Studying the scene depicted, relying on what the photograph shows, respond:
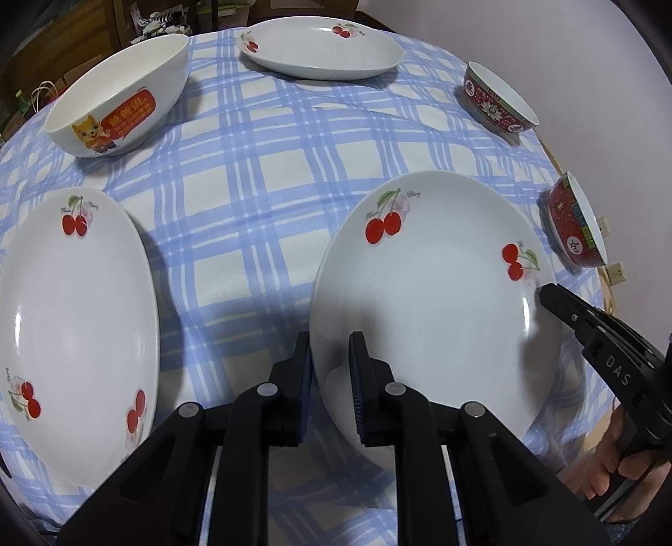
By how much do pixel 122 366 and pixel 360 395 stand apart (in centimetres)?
13.0

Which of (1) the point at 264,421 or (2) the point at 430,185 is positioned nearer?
(1) the point at 264,421

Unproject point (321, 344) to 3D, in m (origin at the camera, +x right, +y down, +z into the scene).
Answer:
(-0.005, 0.032, 0.114)

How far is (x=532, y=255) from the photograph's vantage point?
15.9 cm

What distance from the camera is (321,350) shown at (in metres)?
0.11

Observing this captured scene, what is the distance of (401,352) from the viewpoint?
14.1cm

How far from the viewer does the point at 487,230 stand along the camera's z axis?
0.541 feet

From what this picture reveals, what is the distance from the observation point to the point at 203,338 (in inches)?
4.69

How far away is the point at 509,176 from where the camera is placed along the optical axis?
0.690 feet

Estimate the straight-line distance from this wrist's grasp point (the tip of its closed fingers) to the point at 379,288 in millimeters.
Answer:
42

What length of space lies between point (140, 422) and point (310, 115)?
21.5cm

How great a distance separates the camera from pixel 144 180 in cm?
12.8

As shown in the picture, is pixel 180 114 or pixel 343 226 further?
pixel 180 114

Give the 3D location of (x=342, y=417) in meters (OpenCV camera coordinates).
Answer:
(0.004, 0.069, 0.111)

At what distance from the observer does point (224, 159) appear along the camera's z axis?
0.14 m

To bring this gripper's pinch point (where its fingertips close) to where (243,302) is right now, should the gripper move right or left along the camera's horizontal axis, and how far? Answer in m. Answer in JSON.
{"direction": "left", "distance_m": 0.046}

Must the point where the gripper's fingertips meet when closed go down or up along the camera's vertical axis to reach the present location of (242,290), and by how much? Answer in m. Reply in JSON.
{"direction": "up", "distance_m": 0.026}

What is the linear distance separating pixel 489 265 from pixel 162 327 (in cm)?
21.9

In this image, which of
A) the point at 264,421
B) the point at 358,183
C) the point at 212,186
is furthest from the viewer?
the point at 358,183

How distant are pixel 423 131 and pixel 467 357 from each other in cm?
17.8

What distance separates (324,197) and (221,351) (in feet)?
0.34

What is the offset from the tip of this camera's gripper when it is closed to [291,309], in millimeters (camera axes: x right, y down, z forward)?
(-21, -16, 2)

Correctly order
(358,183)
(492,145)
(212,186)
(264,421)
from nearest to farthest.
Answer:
(264,421)
(212,186)
(358,183)
(492,145)

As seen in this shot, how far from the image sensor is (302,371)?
9.0 centimetres

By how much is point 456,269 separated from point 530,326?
0.271 ft

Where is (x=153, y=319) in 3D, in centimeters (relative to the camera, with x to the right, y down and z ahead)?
(-8.2, 2.1, 9.6)

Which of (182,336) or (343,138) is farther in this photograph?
(343,138)
